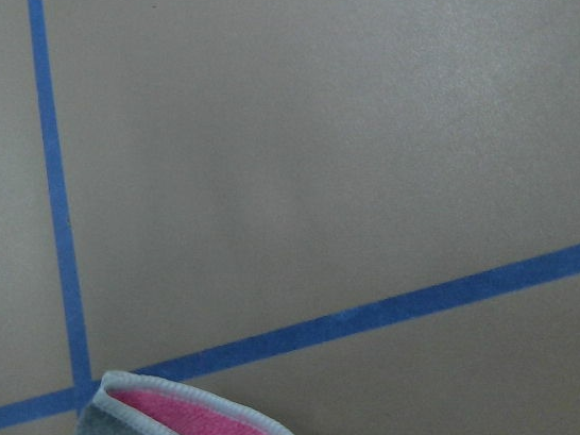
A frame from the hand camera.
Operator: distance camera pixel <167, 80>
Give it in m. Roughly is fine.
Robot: 0.25 m
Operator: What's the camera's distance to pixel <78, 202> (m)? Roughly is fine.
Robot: 0.25 m
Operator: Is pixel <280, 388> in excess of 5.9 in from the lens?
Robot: yes
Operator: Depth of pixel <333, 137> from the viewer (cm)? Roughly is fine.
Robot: 22 cm
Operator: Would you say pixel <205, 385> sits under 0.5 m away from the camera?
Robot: yes
